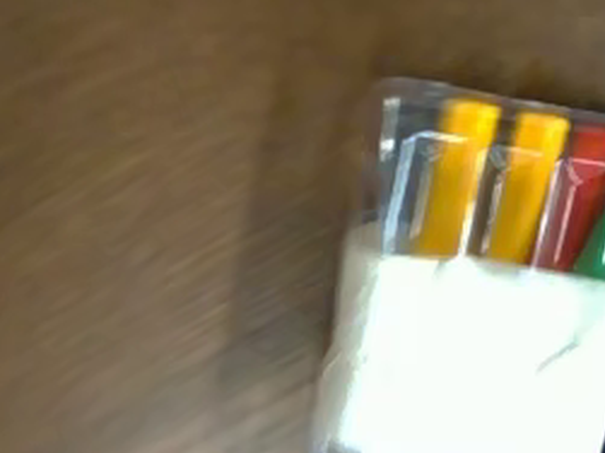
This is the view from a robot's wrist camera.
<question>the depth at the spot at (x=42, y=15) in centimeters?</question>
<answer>From where the picture was taken, the spot at (x=42, y=15) is about 18.7 centimeters away.</answer>
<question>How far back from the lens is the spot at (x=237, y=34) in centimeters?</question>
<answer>The spot at (x=237, y=34) lies at roughly 18.5 centimeters from the camera.</answer>
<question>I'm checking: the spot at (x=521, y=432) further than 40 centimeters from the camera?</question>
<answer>no</answer>
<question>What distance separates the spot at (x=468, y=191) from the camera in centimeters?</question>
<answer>The range from the camera to the spot at (x=468, y=191) is 17.1 centimeters.</answer>
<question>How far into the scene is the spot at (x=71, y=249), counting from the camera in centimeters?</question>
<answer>The spot at (x=71, y=249) sits 20.6 centimeters from the camera.</answer>
